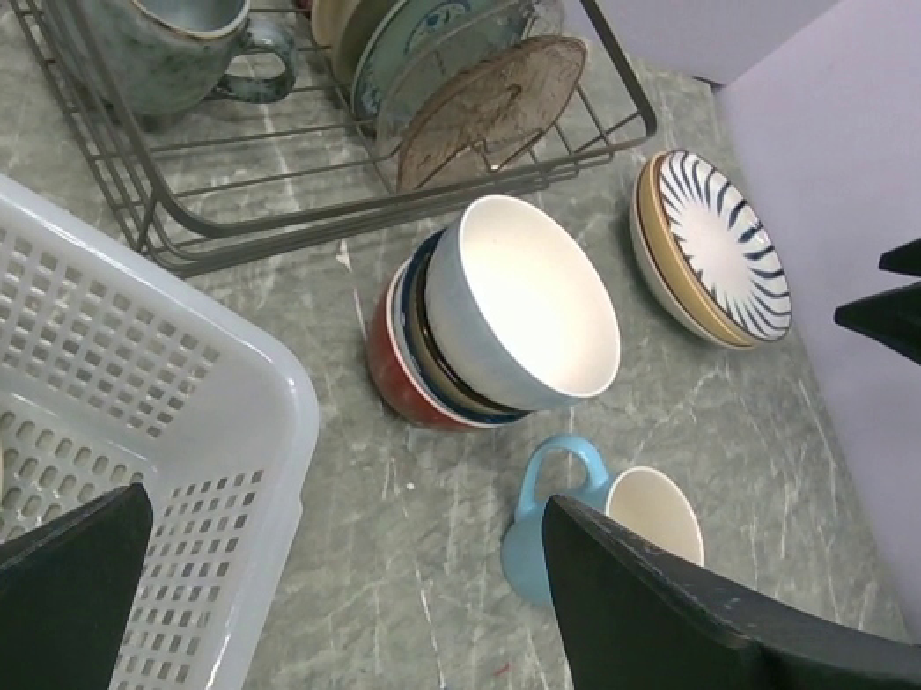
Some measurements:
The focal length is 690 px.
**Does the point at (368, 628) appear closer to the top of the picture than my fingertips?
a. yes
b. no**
b

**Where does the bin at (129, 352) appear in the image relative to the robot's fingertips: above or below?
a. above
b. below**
a

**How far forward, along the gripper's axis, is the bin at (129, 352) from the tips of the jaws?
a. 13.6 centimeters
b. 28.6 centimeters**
a

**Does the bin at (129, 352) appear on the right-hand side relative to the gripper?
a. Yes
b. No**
b

